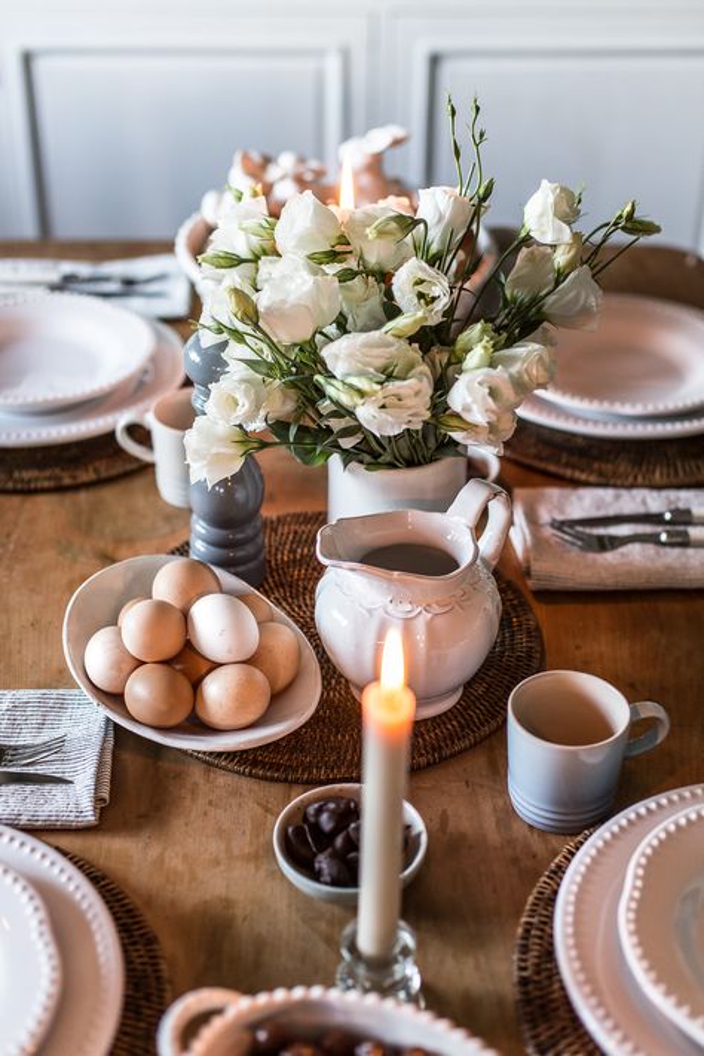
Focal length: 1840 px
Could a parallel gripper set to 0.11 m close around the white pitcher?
no
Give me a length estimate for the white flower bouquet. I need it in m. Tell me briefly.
Roughly 0.4 m.
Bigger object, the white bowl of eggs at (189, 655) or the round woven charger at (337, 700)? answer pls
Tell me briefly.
The round woven charger is bigger.
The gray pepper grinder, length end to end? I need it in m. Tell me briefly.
Best guess, 0.2 m.
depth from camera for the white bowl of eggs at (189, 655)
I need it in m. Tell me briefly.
1.4 m from the camera.
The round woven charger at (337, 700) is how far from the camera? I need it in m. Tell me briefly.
It's about 1.5 m away.
